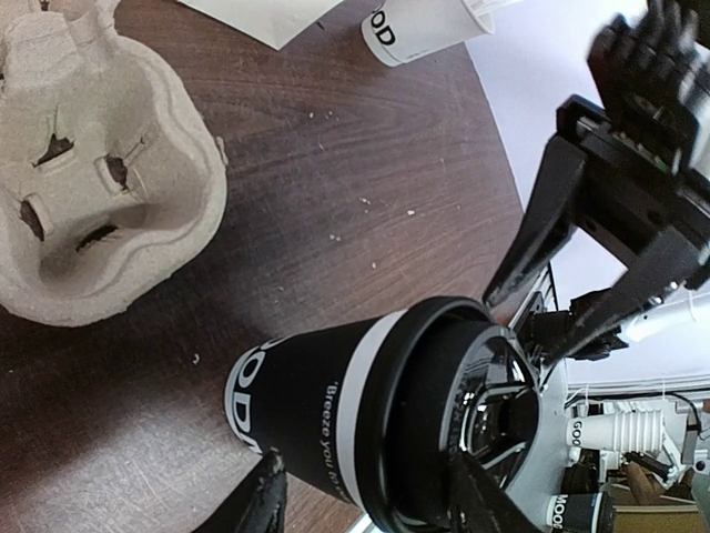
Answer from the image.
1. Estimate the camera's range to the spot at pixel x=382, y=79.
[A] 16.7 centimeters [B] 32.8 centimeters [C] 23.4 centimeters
B
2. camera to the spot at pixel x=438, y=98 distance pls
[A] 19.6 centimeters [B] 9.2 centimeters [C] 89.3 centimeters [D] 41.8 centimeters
D
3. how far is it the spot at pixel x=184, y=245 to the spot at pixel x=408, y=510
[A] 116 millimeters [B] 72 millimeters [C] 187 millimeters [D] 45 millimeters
A
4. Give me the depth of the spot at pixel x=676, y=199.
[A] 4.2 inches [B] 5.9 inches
A
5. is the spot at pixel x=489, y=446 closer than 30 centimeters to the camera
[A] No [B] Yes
B
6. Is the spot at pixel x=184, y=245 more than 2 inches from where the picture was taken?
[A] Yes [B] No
A
